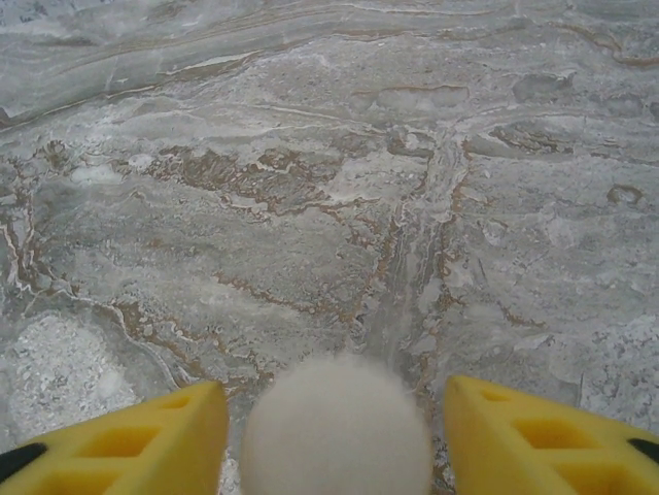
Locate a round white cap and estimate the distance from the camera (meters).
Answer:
(336, 433), 0.085 meters

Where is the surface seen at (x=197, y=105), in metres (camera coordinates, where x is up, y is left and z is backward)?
(0.095, 0.089, -0.268)

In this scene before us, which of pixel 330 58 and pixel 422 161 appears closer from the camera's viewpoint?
pixel 422 161

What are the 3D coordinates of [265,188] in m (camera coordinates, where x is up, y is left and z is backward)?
(0.033, 0.037, -0.225)

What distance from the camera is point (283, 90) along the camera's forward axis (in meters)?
0.260

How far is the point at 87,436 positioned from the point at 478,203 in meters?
0.181

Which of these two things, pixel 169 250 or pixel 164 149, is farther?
pixel 164 149

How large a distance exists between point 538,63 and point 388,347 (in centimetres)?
18.8

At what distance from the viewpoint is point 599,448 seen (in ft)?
0.201

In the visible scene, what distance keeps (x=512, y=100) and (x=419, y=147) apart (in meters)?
0.060

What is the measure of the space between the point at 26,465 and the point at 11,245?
0.771ft

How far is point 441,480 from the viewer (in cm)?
14.8

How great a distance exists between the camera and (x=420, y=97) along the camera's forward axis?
0.236 meters

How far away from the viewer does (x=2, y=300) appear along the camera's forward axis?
22.2 cm

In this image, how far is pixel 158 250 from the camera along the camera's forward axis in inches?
8.62

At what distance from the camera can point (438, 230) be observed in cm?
19.5

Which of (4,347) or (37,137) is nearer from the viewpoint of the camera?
(4,347)

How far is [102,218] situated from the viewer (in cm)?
23.7
